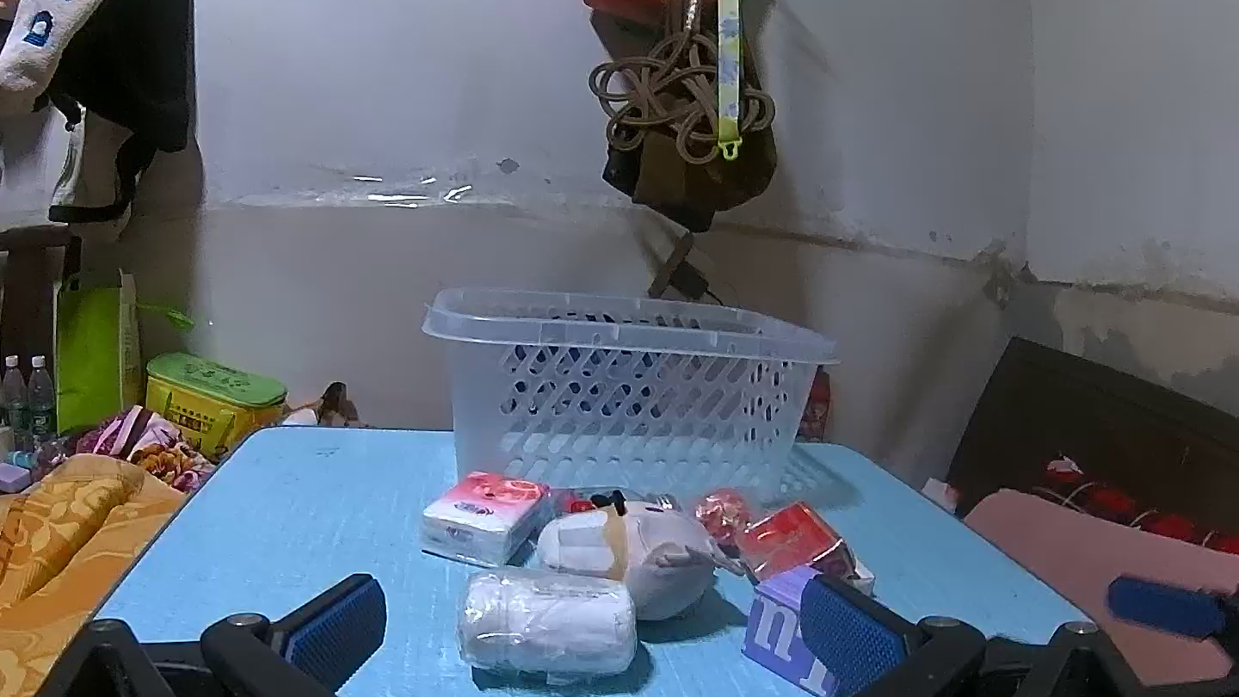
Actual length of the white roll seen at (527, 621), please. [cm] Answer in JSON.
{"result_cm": 7.1}
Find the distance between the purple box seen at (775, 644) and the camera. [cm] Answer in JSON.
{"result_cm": 27.3}
